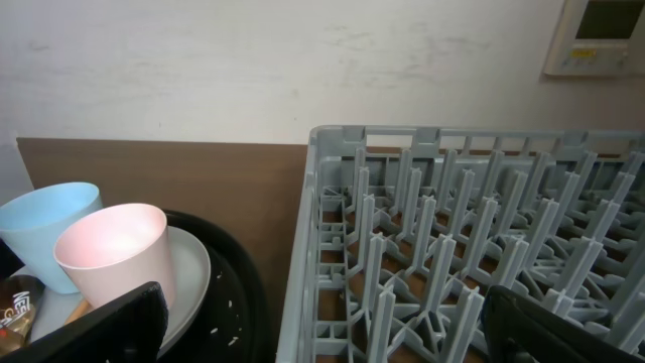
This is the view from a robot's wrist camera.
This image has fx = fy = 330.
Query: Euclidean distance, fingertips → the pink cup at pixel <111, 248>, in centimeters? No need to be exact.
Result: 26
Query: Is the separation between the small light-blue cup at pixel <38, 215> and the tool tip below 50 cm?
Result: yep
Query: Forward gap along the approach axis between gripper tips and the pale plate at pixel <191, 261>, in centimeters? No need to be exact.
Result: 20
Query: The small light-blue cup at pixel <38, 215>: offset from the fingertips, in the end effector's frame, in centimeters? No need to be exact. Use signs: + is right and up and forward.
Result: [-26, -8, 19]
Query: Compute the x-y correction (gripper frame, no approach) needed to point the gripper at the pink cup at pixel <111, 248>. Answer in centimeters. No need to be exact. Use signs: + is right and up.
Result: [-18, -10]
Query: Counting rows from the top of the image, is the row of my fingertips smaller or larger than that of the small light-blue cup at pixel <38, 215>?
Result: larger
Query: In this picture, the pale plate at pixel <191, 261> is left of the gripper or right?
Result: left
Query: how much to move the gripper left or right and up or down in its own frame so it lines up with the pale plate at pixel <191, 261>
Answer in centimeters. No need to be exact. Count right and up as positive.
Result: [-13, -14]
